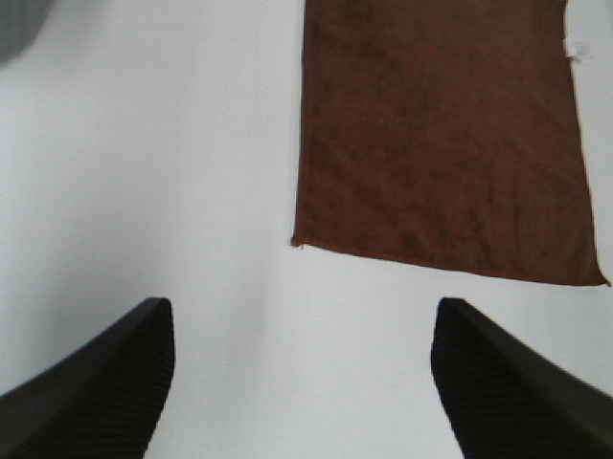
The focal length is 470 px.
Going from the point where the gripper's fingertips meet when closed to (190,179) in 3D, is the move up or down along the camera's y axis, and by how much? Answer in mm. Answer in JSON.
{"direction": "up", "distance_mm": 50}

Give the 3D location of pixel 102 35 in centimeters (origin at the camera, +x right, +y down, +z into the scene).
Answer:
(-12.3, -10.5, 29.0)

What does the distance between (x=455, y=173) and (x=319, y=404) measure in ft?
0.727

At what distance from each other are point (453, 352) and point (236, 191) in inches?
8.60

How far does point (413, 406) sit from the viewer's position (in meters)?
0.336

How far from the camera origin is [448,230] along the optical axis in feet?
1.274

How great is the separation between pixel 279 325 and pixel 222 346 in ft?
0.127

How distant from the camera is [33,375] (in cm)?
23.5

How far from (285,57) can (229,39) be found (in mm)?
44

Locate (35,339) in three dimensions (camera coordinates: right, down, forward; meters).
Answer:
(-0.134, 0.066, 0.238)

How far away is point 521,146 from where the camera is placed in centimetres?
45.6

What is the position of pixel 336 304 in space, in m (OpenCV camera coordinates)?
(0.022, 0.066, 0.324)

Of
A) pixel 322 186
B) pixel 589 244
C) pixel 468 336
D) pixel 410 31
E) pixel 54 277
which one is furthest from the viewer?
pixel 589 244

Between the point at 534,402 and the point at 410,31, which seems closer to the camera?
the point at 534,402

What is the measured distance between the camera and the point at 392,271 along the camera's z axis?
35.3 cm

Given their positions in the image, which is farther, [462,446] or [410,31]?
[410,31]

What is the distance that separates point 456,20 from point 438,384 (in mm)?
417

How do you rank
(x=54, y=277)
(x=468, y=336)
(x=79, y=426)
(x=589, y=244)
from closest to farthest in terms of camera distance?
(x=79, y=426) < (x=468, y=336) < (x=54, y=277) < (x=589, y=244)

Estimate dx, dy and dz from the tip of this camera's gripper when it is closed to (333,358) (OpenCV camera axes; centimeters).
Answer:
(1.9, 6.8, 19.4)

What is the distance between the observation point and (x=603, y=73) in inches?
22.03

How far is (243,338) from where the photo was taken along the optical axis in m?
0.289

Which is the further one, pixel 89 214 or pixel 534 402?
pixel 89 214

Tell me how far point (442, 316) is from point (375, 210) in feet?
0.803

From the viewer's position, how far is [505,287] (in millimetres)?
405

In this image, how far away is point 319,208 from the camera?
33.4 cm

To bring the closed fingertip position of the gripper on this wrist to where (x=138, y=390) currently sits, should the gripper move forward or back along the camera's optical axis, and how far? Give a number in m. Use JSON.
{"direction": "back", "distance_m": 0.024}

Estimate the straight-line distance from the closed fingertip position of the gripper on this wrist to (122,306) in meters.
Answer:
0.173
